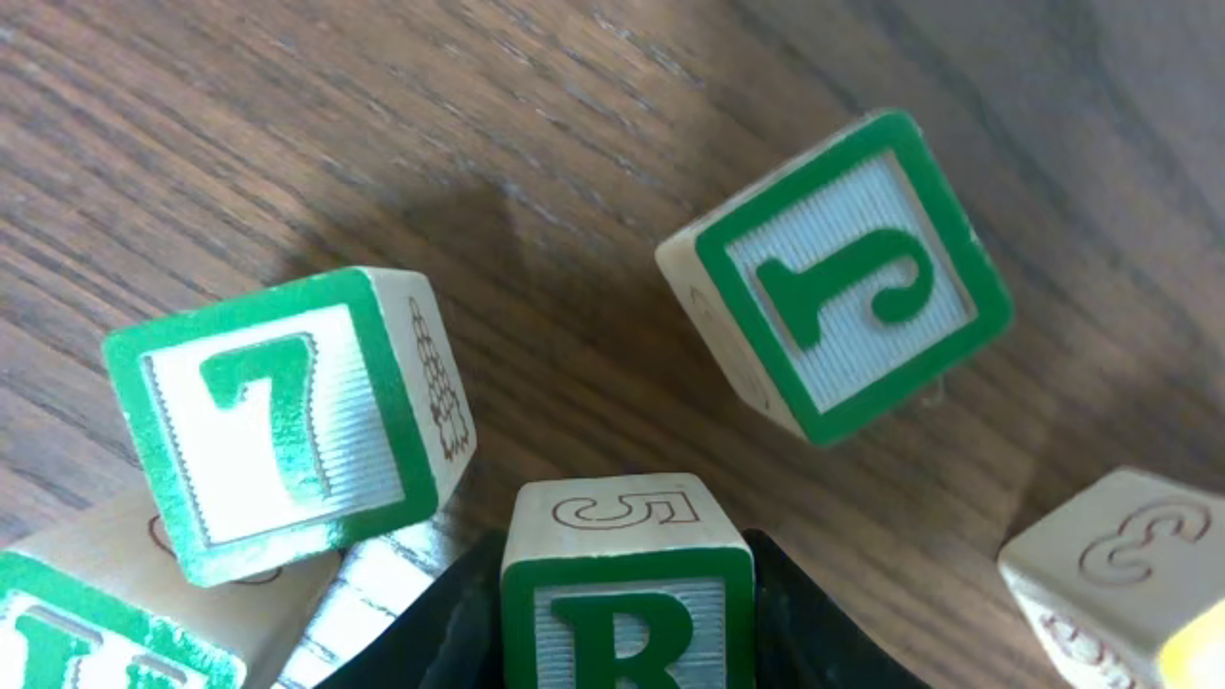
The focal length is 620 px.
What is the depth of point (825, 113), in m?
0.100
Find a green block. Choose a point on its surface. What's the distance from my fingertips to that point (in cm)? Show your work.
Where the fingertips would meet: at (610, 565), depth ≈ 9.5 cm
Green block: at (291, 391), depth ≈ 6.7 cm
Ahead = object depth − fingertip depth = 6.7 − 9.5 = -2.8 cm
Right of the fingertips ≈ -3.4 cm
Down from the fingertips ≈ -2.9 cm
Distance = √(ahead² + right² + down²) = √((-2.8)² + (-3.4)² + (-2.9)²) = 5.3 cm
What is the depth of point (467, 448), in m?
0.090
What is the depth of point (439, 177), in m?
0.095
